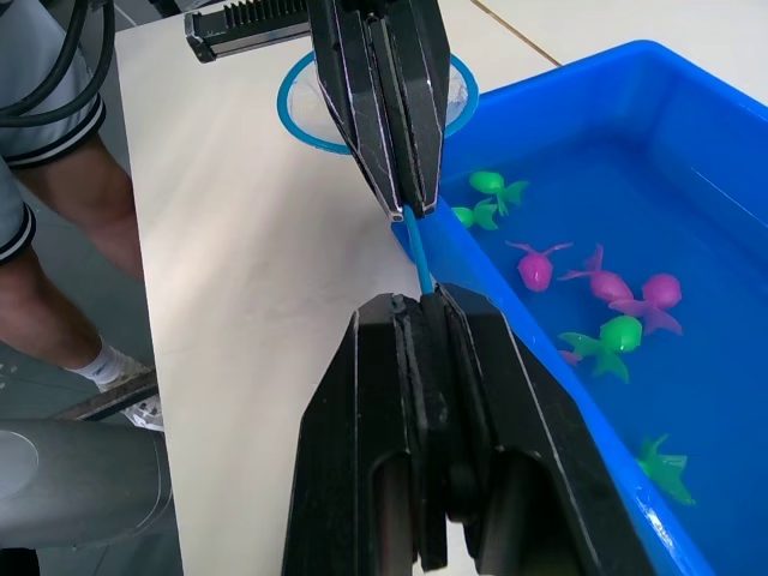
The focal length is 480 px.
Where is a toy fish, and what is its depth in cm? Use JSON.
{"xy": [663, 293], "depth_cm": 24.1}
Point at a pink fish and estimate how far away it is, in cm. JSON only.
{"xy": [534, 269], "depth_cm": 25.8}
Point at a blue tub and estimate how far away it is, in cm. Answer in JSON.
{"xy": [641, 153], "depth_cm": 31.4}
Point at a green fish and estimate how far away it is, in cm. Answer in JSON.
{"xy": [665, 468], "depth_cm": 19.5}
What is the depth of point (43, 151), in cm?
67.2
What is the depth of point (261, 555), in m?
0.22
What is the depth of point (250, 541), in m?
0.22
